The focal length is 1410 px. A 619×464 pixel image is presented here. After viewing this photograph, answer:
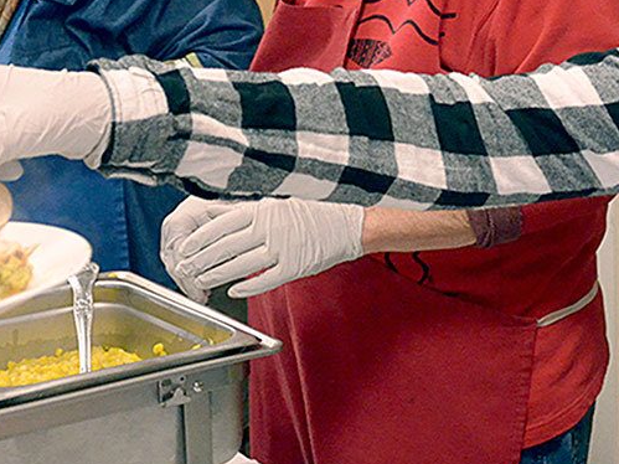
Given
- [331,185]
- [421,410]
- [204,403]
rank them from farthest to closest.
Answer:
[421,410] → [204,403] → [331,185]

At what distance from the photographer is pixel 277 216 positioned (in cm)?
138

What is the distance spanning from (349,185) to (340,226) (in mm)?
331

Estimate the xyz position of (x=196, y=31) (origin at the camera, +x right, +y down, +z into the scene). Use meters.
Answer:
(-0.16, -0.28, 1.98)

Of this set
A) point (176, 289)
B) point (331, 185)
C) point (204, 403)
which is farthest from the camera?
point (176, 289)

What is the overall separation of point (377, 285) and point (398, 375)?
96 mm

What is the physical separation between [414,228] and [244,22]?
2.38 feet

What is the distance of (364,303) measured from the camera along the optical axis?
4.98 ft

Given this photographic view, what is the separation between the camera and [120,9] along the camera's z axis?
2016 mm

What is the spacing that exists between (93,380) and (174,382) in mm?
72

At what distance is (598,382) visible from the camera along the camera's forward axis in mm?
1505

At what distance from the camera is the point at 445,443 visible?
1472 millimetres

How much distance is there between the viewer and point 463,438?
1.46 meters

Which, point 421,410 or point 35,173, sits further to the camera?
point 35,173

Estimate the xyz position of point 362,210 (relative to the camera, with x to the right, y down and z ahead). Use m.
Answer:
(0.05, -0.02, 1.39)

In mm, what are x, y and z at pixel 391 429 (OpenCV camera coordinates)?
(88, 209, 1516)

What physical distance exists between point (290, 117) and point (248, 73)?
5 centimetres

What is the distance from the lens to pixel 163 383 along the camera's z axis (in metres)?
1.22

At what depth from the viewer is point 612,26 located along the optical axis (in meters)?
1.34

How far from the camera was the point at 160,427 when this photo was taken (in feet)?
4.09

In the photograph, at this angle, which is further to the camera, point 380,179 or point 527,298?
point 527,298

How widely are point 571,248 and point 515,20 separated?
257 millimetres

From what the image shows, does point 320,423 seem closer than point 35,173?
Yes
